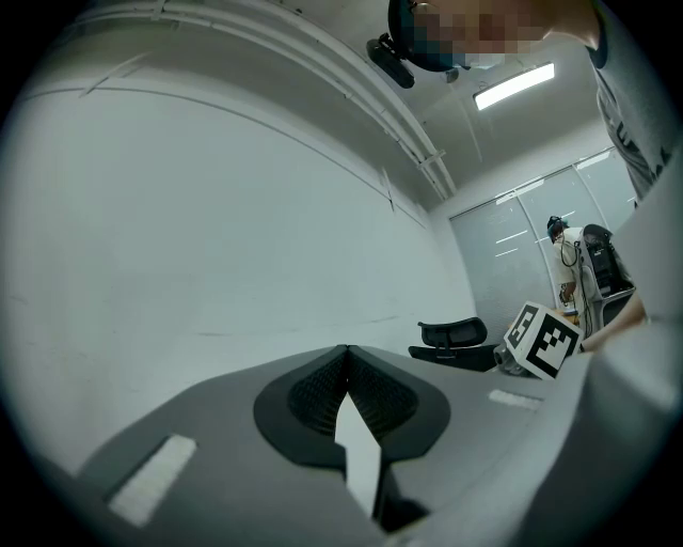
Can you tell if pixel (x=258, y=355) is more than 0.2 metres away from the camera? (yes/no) yes
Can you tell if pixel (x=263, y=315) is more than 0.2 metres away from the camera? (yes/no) yes
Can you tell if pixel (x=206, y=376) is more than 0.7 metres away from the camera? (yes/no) no
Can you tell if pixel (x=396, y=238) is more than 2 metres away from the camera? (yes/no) no
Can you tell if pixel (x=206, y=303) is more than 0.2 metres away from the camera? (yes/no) yes
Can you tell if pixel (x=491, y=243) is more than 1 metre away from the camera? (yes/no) yes
